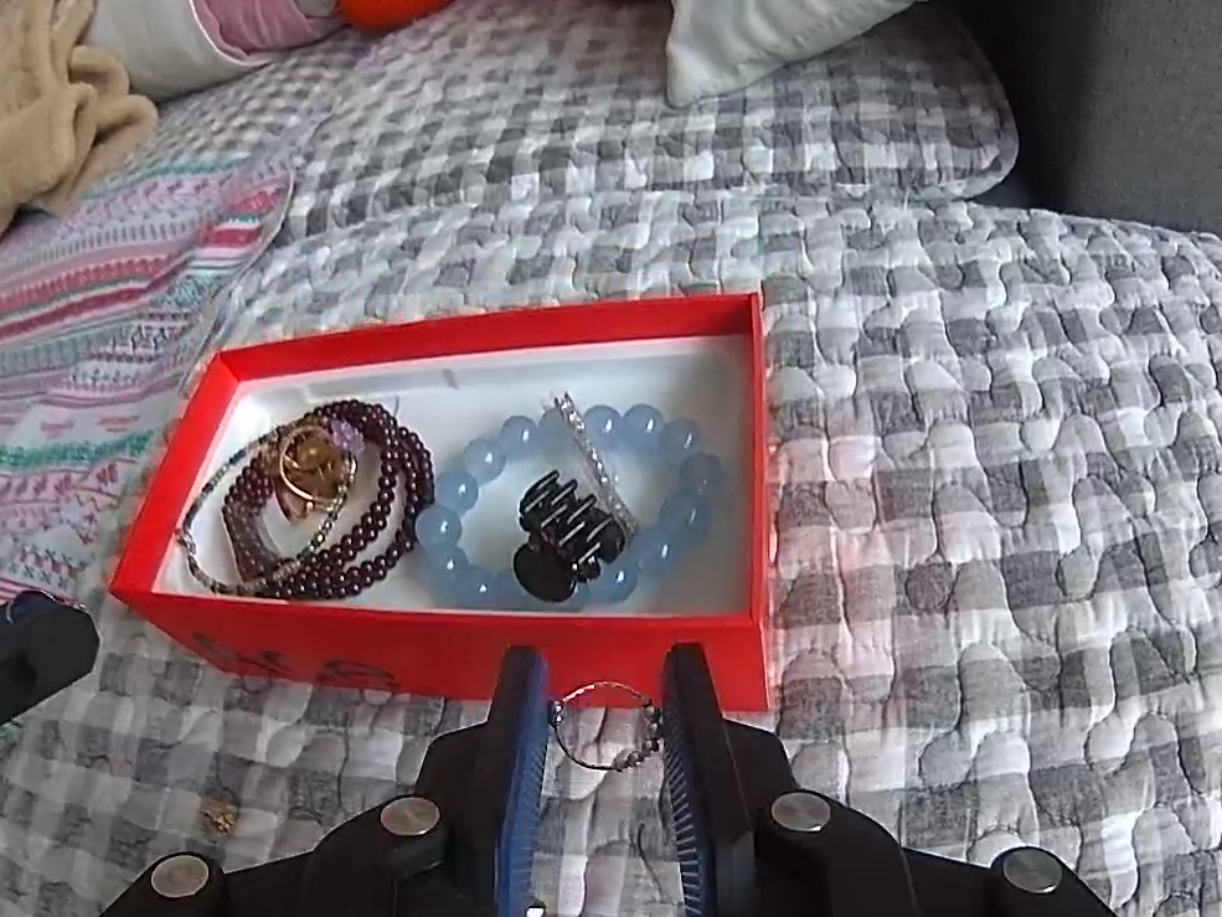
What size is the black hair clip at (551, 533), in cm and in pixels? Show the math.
Physical span ≈ 2.3 cm
Edge pixels: (521, 499), (591, 579)
Apparent span = sqrt((591 - 521)^2 + (579 - 499)^2) = 106 px
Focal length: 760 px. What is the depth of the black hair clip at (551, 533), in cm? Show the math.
Depth = focal length * physical span / apparent span = 760 * 2.3 / 106 = 16.5 cm
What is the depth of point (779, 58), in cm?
37.6
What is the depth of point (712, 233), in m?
0.307
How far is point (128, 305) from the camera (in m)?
0.487
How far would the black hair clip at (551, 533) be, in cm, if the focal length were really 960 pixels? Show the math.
Depth = focal length * physical span / apparent span = 960 * 2.3 / 106 = 20.8 cm
